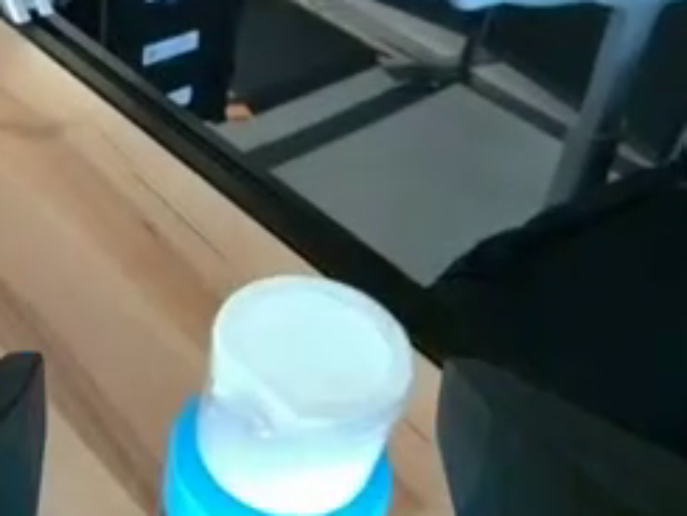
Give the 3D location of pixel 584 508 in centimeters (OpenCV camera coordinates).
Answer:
(2.0, 2.1, 8.1)

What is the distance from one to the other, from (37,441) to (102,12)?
0.458 meters

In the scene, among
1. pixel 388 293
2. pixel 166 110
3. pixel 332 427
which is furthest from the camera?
pixel 166 110

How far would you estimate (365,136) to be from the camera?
192.6 centimetres

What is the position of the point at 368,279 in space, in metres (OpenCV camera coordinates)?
(0.006, 0.006, 0.285)

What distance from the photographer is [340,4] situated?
2.332 meters

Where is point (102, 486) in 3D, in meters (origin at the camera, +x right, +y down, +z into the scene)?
(-0.057, 0.054, 0.209)

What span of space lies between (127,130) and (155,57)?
25.8 centimetres

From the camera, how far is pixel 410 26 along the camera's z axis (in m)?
2.287

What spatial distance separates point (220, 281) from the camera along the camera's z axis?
269mm

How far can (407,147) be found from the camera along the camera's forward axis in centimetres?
192.5

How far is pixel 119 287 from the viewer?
0.258 meters

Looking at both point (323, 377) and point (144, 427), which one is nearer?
point (323, 377)

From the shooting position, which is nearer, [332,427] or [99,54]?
[332,427]

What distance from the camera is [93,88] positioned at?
33.4cm

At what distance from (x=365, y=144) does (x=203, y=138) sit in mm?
1599

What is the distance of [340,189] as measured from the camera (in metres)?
1.776

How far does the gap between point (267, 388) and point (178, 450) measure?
0.025 m

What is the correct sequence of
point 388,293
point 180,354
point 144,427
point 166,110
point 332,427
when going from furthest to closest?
point 166,110 > point 388,293 > point 180,354 > point 144,427 > point 332,427

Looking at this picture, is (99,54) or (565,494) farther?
(99,54)

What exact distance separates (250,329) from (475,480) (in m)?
0.036

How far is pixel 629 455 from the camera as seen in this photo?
0.084 metres

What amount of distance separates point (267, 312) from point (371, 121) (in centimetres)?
187.8
